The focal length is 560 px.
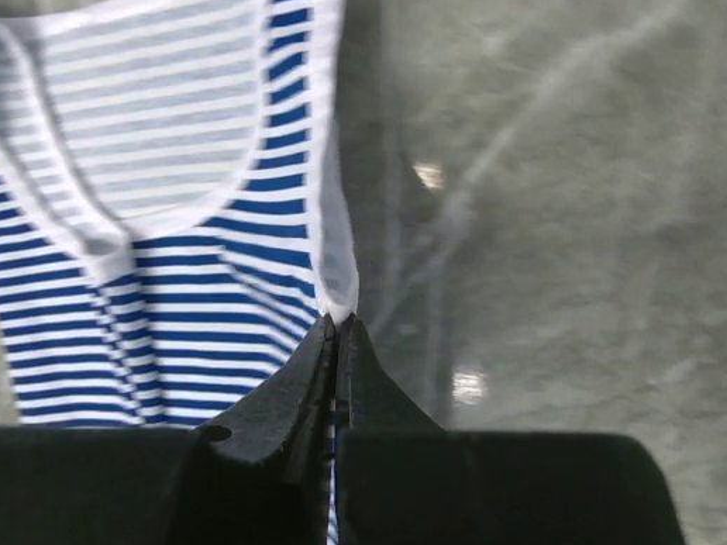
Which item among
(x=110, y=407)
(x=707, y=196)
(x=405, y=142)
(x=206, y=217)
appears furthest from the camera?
(x=110, y=407)

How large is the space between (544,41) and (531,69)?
0.035ft

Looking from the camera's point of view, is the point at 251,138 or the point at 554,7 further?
the point at 251,138

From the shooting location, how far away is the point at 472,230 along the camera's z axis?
0.742 ft

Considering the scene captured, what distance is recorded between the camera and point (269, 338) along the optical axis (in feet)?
0.859

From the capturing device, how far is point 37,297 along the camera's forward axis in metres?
0.305

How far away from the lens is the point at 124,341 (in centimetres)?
28.8

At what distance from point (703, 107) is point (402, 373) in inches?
6.13

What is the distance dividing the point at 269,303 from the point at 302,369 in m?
0.156

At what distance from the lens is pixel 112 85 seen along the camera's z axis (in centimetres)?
26.9

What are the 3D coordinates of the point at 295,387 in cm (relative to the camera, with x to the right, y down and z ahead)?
(-1.2, 2.0, 9.5)

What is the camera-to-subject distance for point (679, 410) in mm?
213

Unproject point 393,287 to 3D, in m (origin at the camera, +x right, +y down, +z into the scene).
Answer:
(0.013, 0.007, 0.243)

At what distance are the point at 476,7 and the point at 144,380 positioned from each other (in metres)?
0.237

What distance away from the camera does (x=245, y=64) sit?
0.242m

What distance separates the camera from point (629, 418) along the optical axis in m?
0.220

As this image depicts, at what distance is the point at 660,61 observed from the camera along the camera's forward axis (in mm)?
193

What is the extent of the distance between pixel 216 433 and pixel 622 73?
0.192 metres

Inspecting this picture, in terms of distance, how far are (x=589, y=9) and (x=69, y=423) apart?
0.326 meters

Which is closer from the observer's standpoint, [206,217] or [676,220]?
[676,220]

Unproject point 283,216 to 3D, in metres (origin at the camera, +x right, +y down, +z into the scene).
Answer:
(-0.035, -0.025, 0.243)

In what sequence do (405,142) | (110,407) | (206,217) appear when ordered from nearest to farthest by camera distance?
(405,142), (206,217), (110,407)

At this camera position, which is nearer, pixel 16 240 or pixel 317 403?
pixel 317 403
